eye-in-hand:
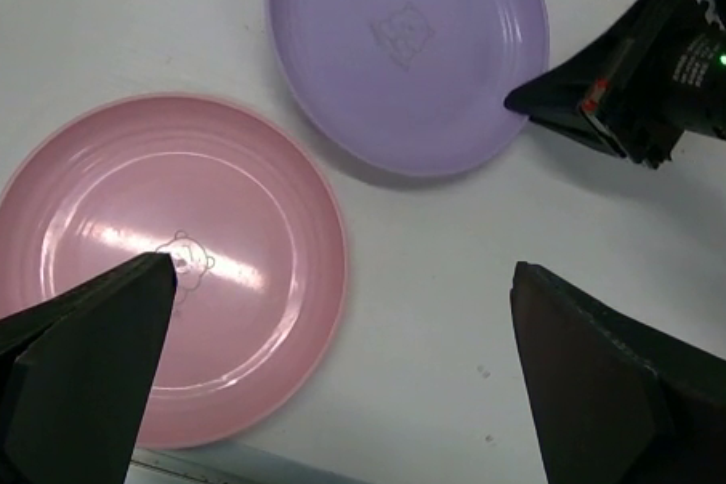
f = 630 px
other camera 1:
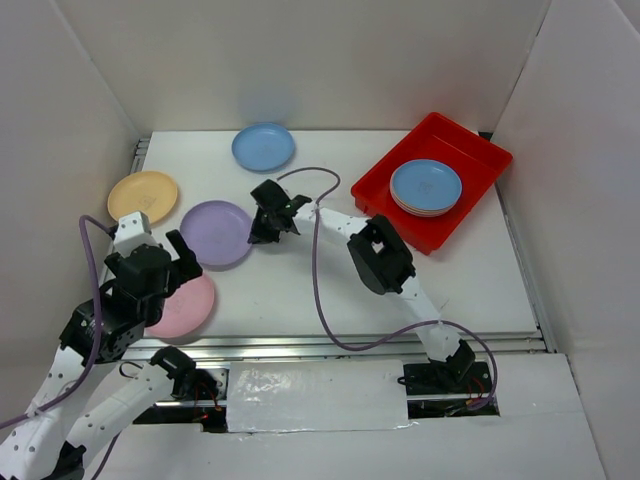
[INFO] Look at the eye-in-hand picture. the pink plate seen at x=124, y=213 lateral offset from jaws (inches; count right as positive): -5.3
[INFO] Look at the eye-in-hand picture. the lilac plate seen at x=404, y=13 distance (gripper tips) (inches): 12.7
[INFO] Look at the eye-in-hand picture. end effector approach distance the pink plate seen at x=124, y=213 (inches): 5.7
